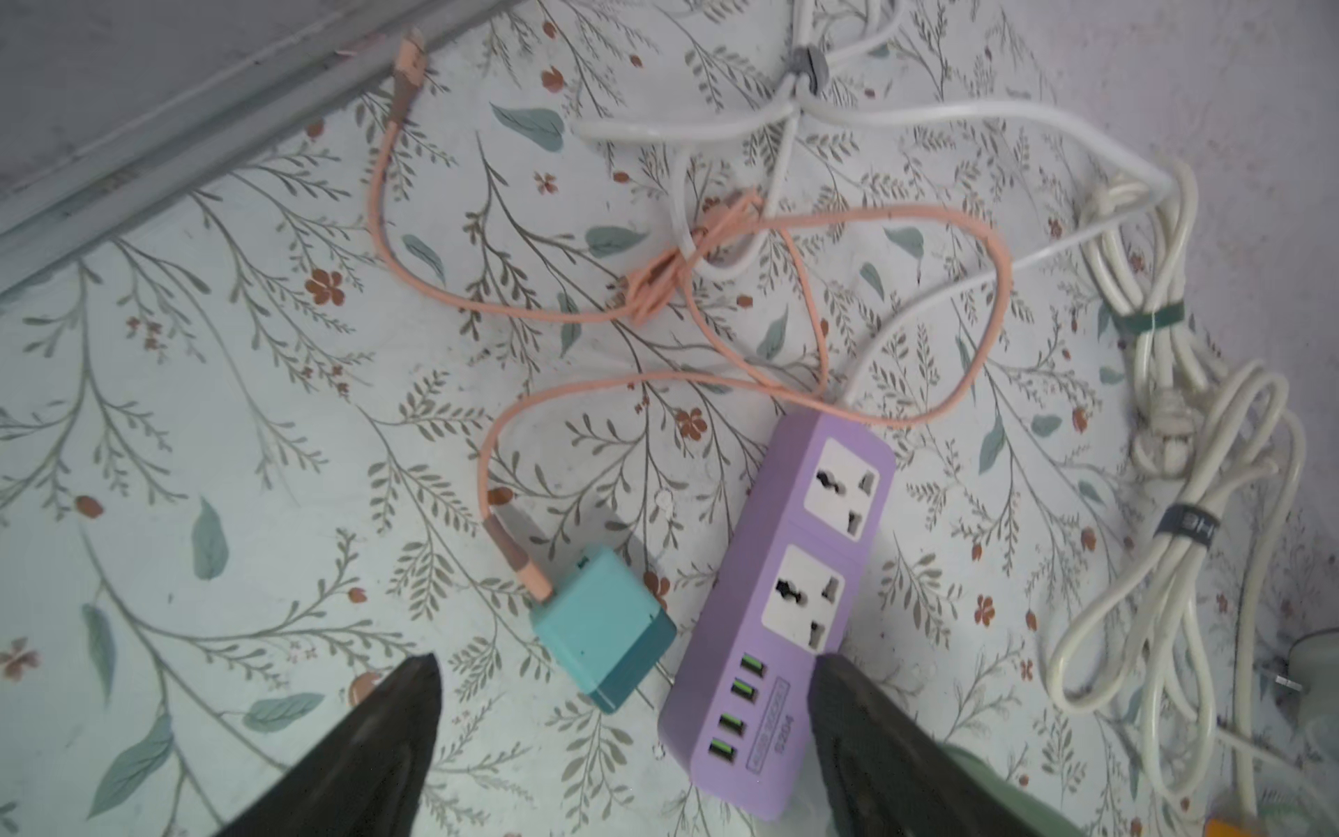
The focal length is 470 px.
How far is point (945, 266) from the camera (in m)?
0.281
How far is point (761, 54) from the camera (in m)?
0.256
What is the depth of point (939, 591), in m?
0.251
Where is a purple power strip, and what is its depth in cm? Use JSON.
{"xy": [797, 556], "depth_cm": 19.2}
